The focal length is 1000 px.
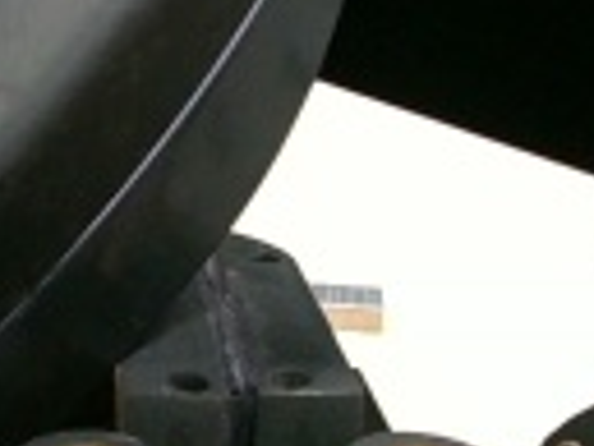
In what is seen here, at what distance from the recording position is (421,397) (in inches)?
12.16

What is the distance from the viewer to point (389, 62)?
1.251 metres

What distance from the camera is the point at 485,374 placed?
320mm

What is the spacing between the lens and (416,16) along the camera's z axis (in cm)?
120.6

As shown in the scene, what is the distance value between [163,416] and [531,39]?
1.099 metres

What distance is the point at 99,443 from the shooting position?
0.253 feet

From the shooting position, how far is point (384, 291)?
0.355 meters

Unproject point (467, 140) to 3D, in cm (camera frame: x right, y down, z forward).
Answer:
(7.1, -3.5, 45.7)

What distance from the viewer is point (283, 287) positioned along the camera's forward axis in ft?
0.355

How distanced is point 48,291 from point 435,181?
1.158ft

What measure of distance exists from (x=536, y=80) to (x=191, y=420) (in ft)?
3.634

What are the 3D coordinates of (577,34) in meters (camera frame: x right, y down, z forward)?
(0.278, -0.189, 1.101)

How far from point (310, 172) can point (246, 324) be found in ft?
1.077

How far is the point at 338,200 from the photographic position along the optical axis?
40.6 cm

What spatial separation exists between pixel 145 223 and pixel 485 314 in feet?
0.898

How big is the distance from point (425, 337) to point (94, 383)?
0.256 meters

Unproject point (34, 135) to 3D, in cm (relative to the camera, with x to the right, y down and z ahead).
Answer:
(-2.1, -0.7, 7.8)

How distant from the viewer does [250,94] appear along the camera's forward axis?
9.1cm
